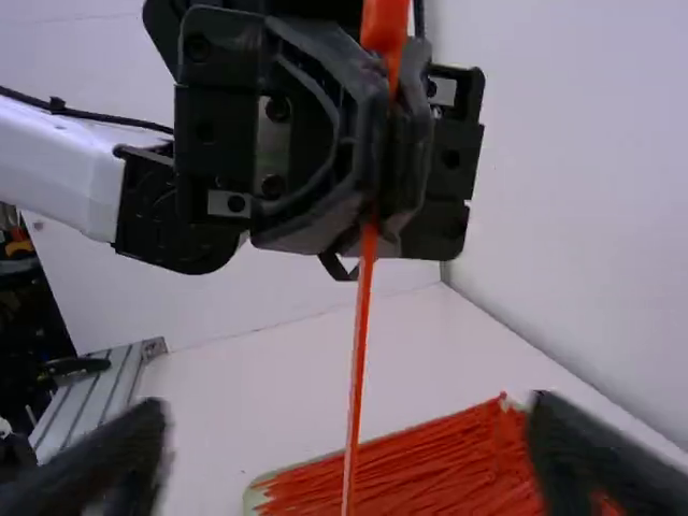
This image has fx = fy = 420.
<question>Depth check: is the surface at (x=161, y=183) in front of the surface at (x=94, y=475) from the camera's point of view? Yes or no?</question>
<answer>No</answer>
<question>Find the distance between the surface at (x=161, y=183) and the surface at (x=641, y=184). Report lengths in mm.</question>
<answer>Roughly 522 mm.</answer>
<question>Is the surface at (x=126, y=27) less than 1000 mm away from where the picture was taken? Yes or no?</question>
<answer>Yes</answer>
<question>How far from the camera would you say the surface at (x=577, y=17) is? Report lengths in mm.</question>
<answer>The depth is 527 mm.</answer>
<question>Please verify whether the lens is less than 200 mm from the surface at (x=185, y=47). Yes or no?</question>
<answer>Yes</answer>
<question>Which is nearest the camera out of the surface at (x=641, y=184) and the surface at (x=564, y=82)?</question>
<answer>The surface at (x=641, y=184) is closest.</answer>
